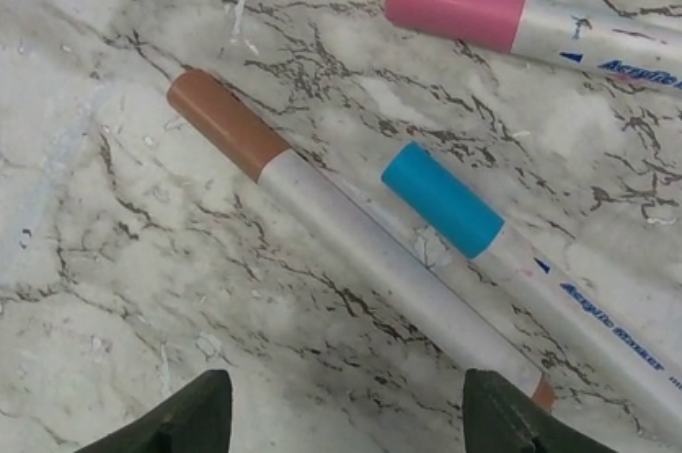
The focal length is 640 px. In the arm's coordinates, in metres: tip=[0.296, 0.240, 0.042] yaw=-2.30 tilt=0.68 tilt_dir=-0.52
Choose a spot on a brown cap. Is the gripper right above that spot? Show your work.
Brown cap: pixel (208, 105)
Going straight down, the gripper lands at: (366, 349)
Gap right in the image ≈ -0.038 m
Gap up in the image ≈ 0.064 m
Image right, in the arm's axes = (cos(yaw), sin(yaw)) = (cos(-2.30), sin(-2.30)) = (-0.666, -0.746)
Image up, in the arm's axes = (-sin(yaw), cos(yaw)) = (0.746, -0.666)
Move = gap right × image right + gap up × image up = -0.038 × (-0.666, -0.746) + 0.064 × (0.746, -0.666) = (0.073, -0.014) m
New position = tip + move = (0.296, 0.240) + (0.073, -0.014) = (0.369, 0.226) m
Length of the move = √(0.073² + (-0.014)²) = 0.074 m
Lined up (within 0.02 m)? 0.074 ≥ 0.02, so no
